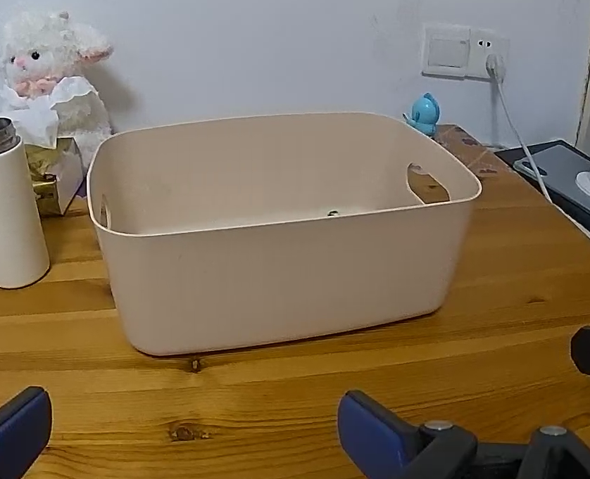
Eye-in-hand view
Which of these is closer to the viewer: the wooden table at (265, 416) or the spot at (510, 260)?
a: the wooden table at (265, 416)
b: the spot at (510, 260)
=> a
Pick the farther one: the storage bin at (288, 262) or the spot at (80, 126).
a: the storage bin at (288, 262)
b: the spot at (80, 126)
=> b
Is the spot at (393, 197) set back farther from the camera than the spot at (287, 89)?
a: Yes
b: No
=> b
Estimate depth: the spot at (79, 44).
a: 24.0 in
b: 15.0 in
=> a
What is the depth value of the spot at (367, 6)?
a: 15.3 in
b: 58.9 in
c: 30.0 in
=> c
